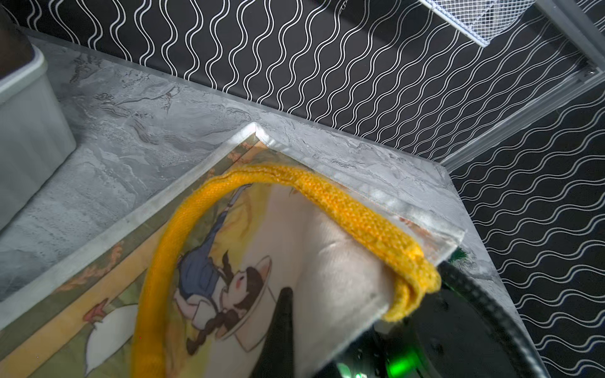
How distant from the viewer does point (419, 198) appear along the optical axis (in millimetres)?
591

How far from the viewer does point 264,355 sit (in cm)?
6.1

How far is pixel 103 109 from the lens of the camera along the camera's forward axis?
13.19 inches

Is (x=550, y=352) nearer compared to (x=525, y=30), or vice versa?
(x=525, y=30)

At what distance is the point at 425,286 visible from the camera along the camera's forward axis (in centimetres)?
7.5

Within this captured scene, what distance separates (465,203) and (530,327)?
333 millimetres

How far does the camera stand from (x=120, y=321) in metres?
0.227

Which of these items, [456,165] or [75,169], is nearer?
[75,169]

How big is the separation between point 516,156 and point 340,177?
569 millimetres

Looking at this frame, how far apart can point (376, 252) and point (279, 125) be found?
0.437 metres

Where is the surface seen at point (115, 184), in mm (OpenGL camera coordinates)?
(-253, -8, -292)

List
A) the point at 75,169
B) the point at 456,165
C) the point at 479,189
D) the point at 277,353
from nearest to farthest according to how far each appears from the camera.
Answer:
the point at 277,353 → the point at 75,169 → the point at 479,189 → the point at 456,165

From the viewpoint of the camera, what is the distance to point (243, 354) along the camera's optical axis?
4.15 inches

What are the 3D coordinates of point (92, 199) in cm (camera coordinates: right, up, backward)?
(-26.6, -2.6, -27.3)

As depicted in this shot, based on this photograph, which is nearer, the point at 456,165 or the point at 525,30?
the point at 525,30

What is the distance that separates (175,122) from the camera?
38.1 cm

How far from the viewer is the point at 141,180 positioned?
310 millimetres

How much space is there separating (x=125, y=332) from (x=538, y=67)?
2.997 ft

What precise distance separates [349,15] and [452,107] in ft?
1.300

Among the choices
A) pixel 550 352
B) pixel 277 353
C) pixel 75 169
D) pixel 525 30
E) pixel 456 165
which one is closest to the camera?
pixel 277 353

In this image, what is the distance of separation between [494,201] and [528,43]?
0.402 metres

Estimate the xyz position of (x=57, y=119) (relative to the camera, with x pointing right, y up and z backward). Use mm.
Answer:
(-273, 63, -238)

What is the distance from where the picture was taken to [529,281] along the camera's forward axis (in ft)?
1.792
